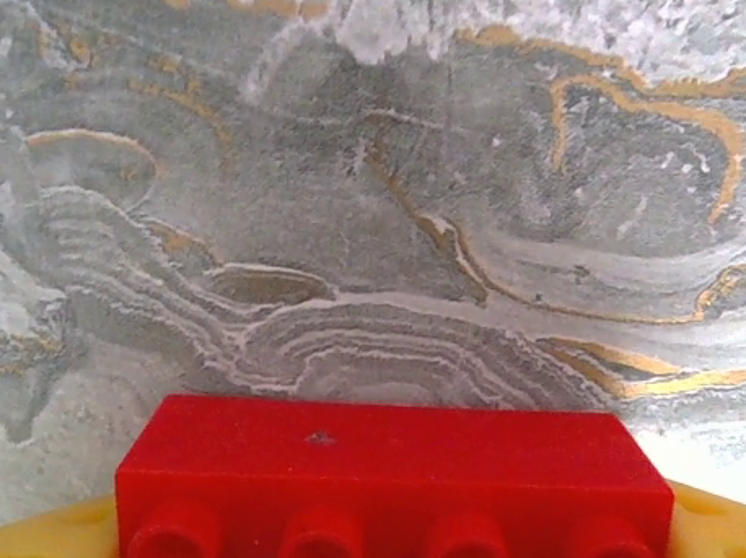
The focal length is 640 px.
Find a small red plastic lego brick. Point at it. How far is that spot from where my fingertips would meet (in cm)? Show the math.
Where the fingertips would meet: at (381, 520), depth ≈ 9.3 cm
Small red plastic lego brick: at (302, 536), depth ≈ 6.9 cm
Ahead = object depth − fingertip depth = 6.9 − 9.3 = -2.4 cm
Right of the fingertips ≈ -0.9 cm
Down from the fingertips ≈ -0.7 cm
Total distance = √(ahead² + right² + down²) = √((-2.4)² + (-0.9)² + (-0.7)²) = 2.7 cm
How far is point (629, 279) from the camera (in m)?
0.09
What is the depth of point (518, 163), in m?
0.09
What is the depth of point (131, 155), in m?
0.08
